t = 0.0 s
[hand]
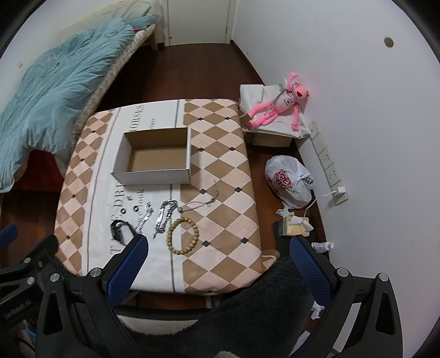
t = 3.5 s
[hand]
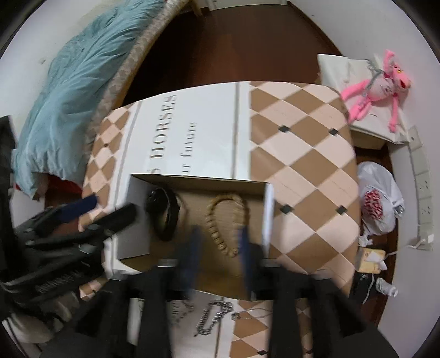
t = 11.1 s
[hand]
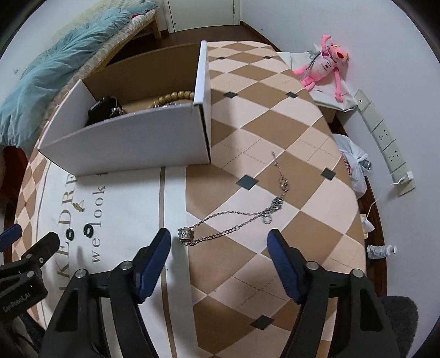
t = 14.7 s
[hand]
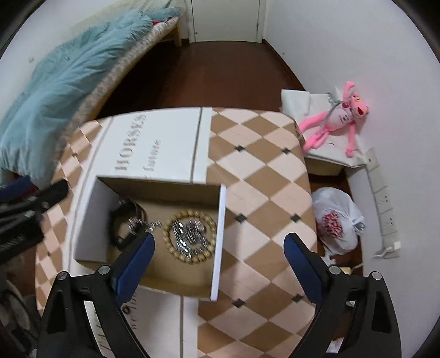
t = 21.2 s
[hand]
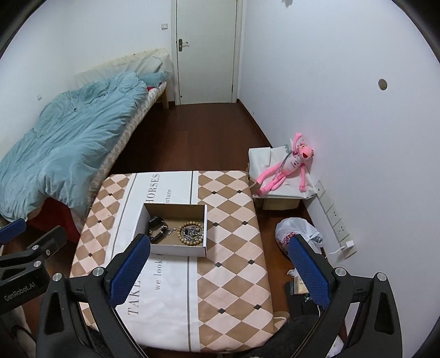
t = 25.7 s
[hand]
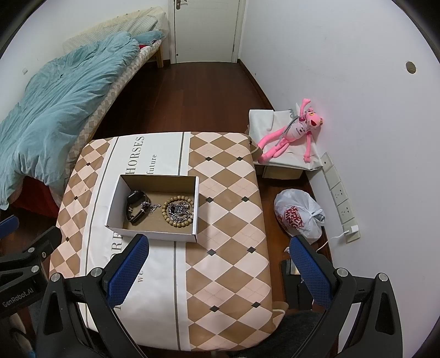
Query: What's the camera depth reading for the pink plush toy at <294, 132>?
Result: The camera sees the pink plush toy at <294, 132> at a depth of 0.792 meters.
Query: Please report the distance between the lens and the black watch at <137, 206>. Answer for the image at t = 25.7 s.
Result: Seen from the camera, the black watch at <137, 206> lies at a depth of 0.365 meters.
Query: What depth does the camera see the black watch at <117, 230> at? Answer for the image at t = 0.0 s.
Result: From the lens, the black watch at <117, 230> is about 0.338 meters away.
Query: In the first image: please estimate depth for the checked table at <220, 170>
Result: The camera depth at the checked table at <220, 170> is 0.423 meters.
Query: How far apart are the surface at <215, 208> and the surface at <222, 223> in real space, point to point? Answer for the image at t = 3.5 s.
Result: The estimated distance from the surface at <222, 223> to the surface at <215, 208> is 0.024 meters.
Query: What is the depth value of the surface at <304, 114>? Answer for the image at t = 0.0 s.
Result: Seen from the camera, the surface at <304, 114> lies at a depth of 0.805 meters.
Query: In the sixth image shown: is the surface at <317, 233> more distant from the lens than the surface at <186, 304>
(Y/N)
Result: Y
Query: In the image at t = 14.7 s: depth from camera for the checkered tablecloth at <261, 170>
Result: The camera sees the checkered tablecloth at <261, 170> at a depth of 0.266 meters.
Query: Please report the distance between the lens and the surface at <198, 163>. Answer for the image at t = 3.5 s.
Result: The distance from the camera to the surface at <198, 163> is 0.258 meters.
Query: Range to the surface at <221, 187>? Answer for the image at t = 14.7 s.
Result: The camera is separated from the surface at <221, 187> by 0.177 meters.
